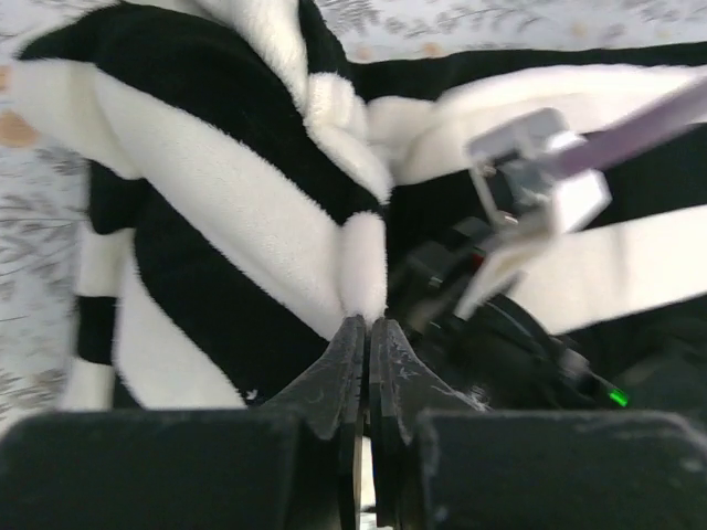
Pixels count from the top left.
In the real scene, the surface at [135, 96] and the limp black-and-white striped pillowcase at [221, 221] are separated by 2.3 inches, point to point.
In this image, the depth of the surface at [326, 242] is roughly 7.0 inches.
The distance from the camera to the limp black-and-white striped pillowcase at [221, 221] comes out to 7.0 inches.
